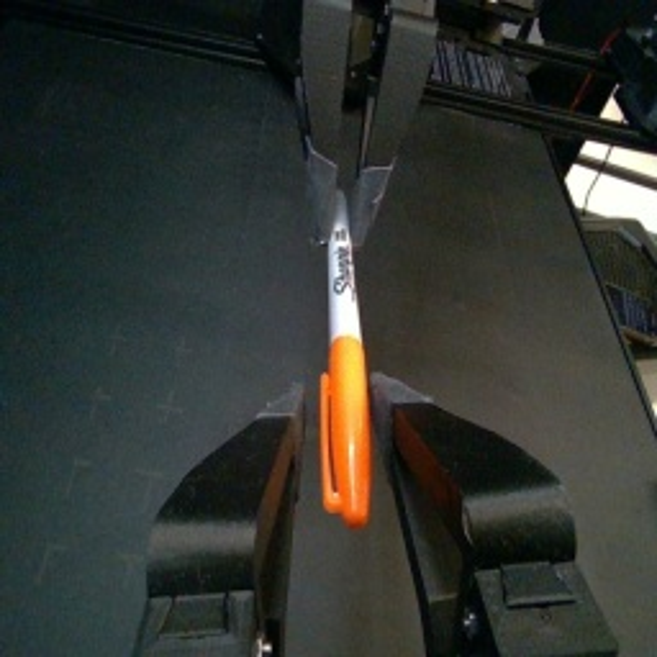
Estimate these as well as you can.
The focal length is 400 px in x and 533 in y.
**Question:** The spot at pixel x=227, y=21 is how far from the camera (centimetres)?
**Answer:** 56.1 cm

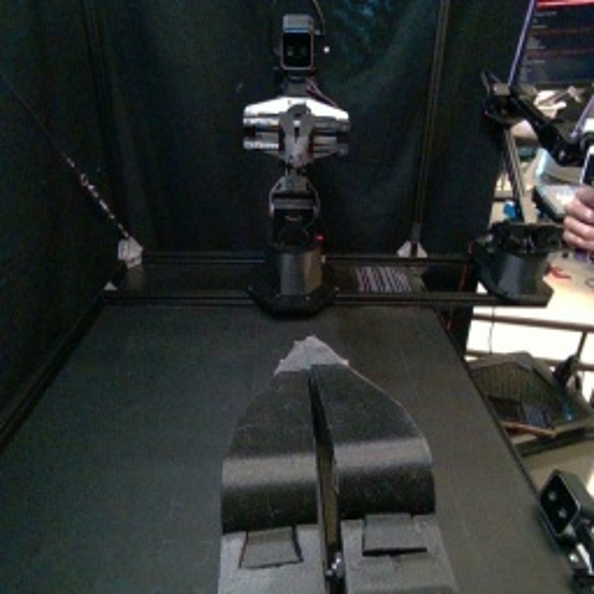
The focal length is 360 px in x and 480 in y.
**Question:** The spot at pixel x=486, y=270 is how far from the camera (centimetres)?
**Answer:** 89.9 cm

